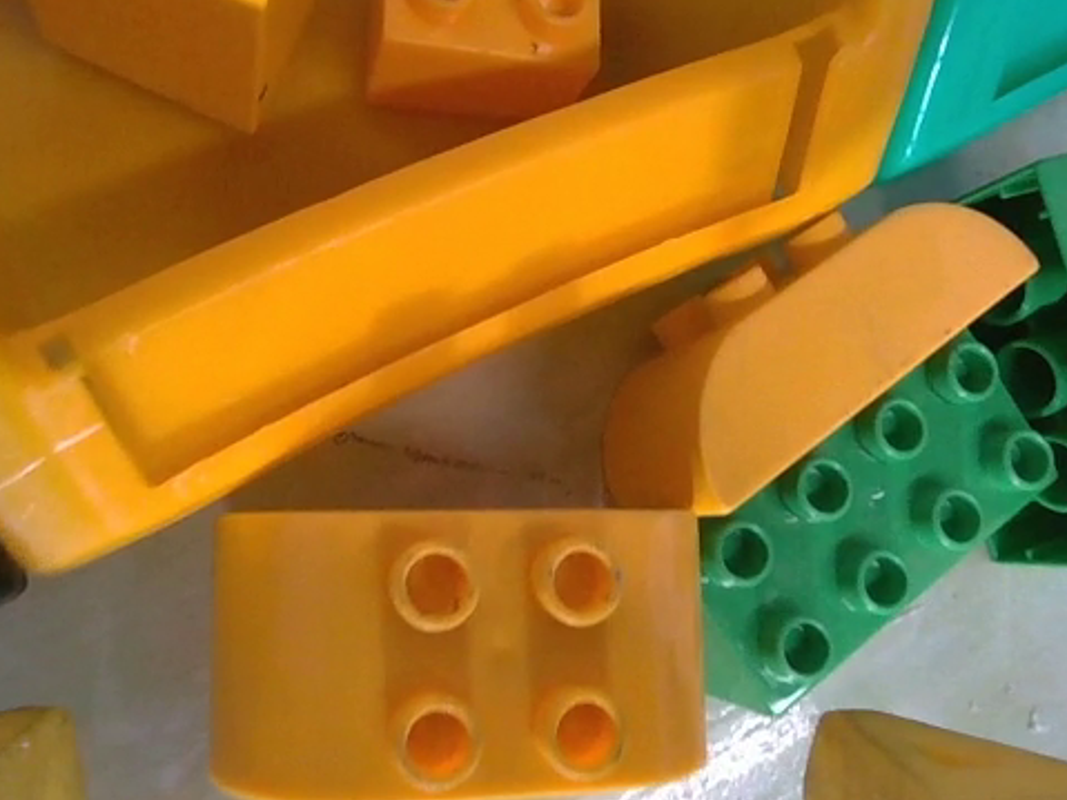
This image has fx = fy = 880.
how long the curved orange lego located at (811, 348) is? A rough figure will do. Around 6 centimetres.
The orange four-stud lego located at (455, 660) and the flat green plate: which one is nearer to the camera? The orange four-stud lego.
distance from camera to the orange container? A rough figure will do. Around 10 centimetres.
